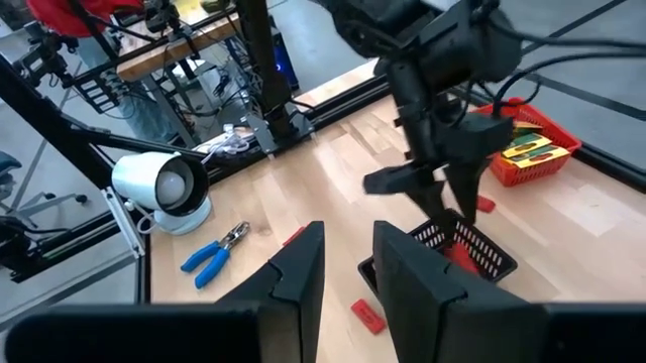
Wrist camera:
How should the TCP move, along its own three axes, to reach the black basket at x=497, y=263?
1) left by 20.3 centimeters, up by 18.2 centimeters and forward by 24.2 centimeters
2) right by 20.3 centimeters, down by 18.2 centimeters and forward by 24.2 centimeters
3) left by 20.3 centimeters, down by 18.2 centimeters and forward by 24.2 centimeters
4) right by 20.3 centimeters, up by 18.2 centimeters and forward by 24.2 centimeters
2) right by 20.3 centimeters, down by 18.2 centimeters and forward by 24.2 centimeters
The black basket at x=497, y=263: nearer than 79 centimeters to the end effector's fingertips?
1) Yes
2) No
1) Yes
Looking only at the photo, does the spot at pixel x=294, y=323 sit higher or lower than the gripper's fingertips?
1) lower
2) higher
1) lower
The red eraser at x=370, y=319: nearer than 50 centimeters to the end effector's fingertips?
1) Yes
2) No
1) Yes
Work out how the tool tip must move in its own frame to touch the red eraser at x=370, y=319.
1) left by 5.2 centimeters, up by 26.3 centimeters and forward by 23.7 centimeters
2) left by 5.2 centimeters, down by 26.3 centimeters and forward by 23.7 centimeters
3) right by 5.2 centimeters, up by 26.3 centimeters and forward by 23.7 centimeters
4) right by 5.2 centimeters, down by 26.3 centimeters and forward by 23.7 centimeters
4) right by 5.2 centimeters, down by 26.3 centimeters and forward by 23.7 centimeters
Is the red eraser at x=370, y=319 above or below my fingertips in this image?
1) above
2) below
2) below
